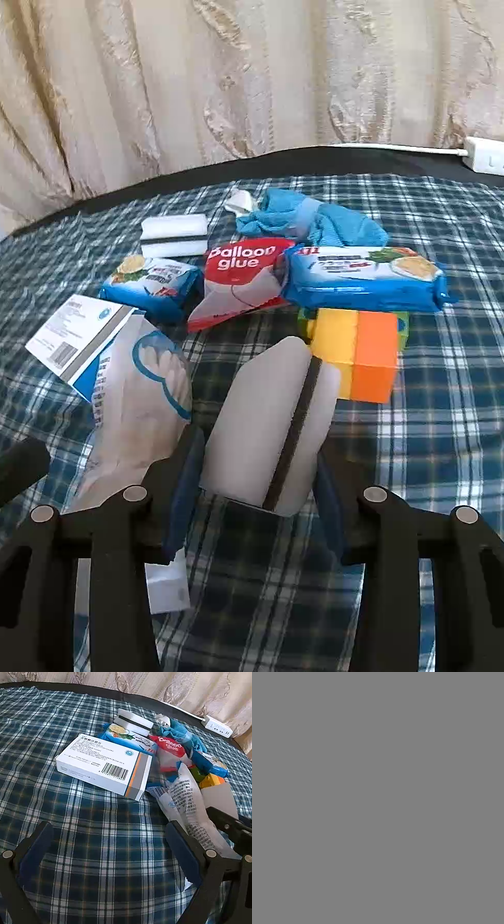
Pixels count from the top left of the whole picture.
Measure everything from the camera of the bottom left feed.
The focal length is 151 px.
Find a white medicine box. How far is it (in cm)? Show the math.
Pixel: (105, 765)
Edge pixels: (65, 748), (147, 779)
Size in the image = √((147 - 65)² + (779 - 748)²) = 88 px
Actual size ≈ 10.1 cm
Distance = focal length · actual size / size in the image = 151 · 10.1 / 88 = 17.3 cm
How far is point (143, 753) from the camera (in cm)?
18.8
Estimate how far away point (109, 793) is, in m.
0.168
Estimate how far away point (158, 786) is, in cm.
19.4
